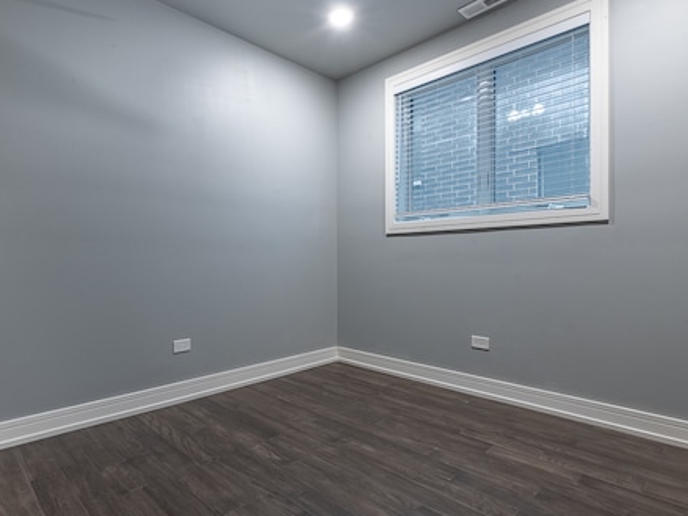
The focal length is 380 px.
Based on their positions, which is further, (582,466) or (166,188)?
(166,188)

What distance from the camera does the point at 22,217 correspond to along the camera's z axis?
6.86 feet

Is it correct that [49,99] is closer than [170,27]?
Yes

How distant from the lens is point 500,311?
308 centimetres

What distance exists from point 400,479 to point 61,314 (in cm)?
219

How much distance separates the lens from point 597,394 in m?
2.65

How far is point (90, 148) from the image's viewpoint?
7.83 ft

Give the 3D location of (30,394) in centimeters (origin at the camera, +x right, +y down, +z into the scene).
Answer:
(-188, 82, 208)

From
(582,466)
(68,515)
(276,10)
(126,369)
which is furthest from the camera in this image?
(276,10)

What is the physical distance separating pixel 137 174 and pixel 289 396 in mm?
2002

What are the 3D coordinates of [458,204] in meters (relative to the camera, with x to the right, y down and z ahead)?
(0.94, -0.44, 3.38)

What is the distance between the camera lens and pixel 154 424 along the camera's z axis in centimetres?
237

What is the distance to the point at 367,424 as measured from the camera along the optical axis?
2.50 metres

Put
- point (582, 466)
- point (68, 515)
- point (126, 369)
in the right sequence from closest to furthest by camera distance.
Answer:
point (68, 515) < point (582, 466) < point (126, 369)

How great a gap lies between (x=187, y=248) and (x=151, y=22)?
1644 mm

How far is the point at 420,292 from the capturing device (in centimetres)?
353

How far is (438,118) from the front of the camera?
354 centimetres

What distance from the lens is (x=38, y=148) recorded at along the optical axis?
2170mm

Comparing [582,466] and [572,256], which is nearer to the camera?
[582,466]

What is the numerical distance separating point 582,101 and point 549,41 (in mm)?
520

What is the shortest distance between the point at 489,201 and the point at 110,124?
112 inches

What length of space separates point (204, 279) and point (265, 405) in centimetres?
109

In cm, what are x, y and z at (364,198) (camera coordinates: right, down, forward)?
(18, -59, 397)
